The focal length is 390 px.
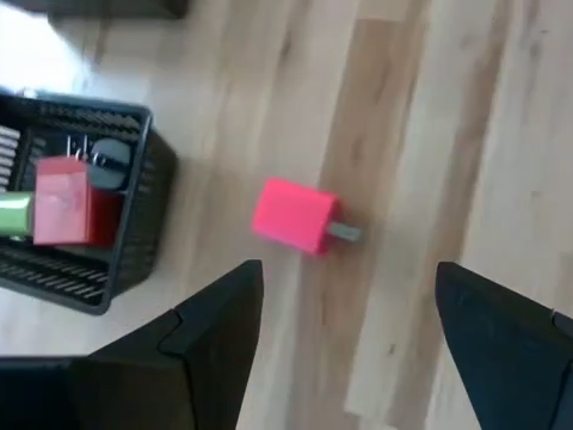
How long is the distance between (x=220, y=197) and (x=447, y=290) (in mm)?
182

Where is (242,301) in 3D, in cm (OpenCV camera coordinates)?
(-1.0, 1.9, 8.7)

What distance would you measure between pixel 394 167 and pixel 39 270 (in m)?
0.224

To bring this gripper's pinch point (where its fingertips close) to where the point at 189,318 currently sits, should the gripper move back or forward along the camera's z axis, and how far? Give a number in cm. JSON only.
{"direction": "back", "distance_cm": 3.4}

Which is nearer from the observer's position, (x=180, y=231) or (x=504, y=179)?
(x=504, y=179)

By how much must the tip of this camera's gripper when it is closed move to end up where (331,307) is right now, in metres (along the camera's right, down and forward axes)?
(0.009, 0.034, 0.117)

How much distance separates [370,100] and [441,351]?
15.0 cm

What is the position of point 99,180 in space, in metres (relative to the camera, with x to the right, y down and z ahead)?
(-0.109, -0.020, 0.234)

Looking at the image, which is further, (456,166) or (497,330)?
(456,166)

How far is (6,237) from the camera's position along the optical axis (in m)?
0.289

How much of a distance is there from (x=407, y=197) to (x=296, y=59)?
11.3cm

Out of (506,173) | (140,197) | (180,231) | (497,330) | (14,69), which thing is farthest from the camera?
(14,69)

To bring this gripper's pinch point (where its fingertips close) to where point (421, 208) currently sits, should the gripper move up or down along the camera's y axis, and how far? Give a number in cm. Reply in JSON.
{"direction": "up", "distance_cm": 2.4}

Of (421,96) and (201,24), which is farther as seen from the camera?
(201,24)

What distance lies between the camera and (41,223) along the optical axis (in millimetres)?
253

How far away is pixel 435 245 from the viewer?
0.695 ft

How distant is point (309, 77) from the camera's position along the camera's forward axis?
24.4 cm

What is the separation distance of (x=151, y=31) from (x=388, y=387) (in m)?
0.284

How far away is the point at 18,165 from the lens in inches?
11.58

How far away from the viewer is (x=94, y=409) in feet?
0.132

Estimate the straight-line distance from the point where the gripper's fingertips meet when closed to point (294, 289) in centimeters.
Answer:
12.8

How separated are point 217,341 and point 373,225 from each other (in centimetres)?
16.4

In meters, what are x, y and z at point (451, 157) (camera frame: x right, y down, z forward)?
(0.094, -0.033, 0.214)

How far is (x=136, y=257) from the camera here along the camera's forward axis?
233 mm

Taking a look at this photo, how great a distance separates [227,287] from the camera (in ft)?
0.294

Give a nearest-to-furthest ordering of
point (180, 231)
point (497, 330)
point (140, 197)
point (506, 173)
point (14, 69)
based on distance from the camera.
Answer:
point (497, 330) < point (506, 173) < point (140, 197) < point (180, 231) < point (14, 69)

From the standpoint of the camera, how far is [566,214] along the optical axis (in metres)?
0.194
